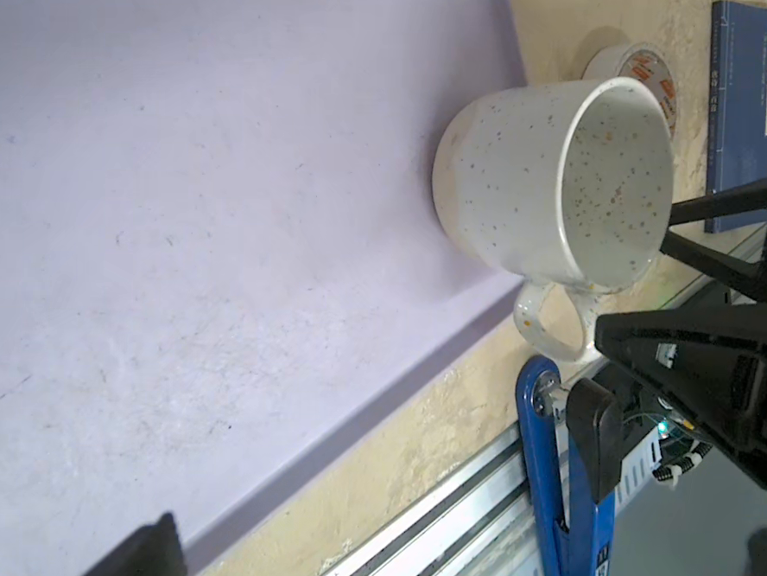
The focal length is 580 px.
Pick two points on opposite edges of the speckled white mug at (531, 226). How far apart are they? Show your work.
Physical span ≈ 11.0 cm
Opposite edges: (449, 235), (668, 212)
Span in pixels = √((668 - 449)² + (235 - 212)²) = 220 px
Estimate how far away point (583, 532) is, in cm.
36.5
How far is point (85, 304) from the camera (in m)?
0.210
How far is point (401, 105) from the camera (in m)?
0.290
